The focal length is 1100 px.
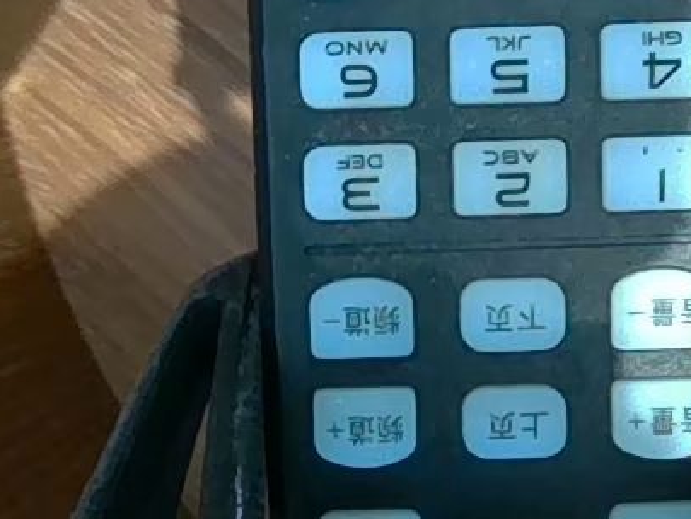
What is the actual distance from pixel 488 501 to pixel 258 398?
0.076ft

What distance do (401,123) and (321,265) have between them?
1.5cm

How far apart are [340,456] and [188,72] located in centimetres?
11.9

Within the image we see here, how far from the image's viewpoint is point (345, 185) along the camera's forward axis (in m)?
0.10

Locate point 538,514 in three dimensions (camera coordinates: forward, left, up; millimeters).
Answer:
(99, -18, -23)

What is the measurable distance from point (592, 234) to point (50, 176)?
14.1 centimetres

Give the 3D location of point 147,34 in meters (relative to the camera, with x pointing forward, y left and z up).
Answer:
(0.205, 0.036, 0.041)

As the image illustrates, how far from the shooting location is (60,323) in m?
0.21

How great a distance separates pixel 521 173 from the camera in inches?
3.94

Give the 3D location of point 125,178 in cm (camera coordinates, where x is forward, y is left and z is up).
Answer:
(21.2, 4.2, 1.5)

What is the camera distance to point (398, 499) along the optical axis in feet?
0.33

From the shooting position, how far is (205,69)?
0.669ft

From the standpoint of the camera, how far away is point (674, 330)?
9.9 cm

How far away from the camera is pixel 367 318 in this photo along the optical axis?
0.10m

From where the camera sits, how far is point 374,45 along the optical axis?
100 millimetres

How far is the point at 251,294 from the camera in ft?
0.36
